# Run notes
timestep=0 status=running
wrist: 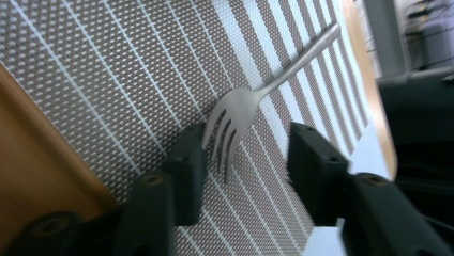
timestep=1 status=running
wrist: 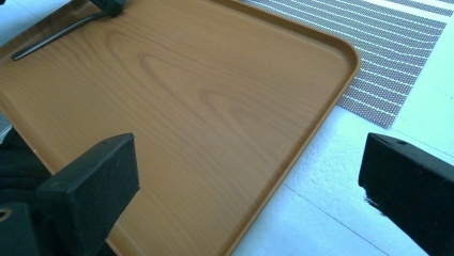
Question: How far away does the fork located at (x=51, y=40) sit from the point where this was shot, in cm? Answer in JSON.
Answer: {"value_cm": 30.4}

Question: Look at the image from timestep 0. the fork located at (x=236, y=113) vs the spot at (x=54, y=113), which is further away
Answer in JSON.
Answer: {"value": "fork located at (x=236, y=113)"}

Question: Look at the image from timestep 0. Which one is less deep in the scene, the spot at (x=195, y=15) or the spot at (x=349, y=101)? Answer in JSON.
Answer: {"value": "spot at (x=195, y=15)"}

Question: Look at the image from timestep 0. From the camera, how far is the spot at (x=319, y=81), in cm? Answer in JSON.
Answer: {"value_cm": 17.9}

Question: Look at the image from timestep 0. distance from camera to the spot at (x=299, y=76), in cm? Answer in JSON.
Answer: {"value_cm": 16.1}

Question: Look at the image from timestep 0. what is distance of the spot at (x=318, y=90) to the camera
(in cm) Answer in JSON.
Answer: {"value_cm": 17.8}

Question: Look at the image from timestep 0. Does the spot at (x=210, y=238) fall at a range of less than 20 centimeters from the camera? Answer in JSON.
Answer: {"value": true}

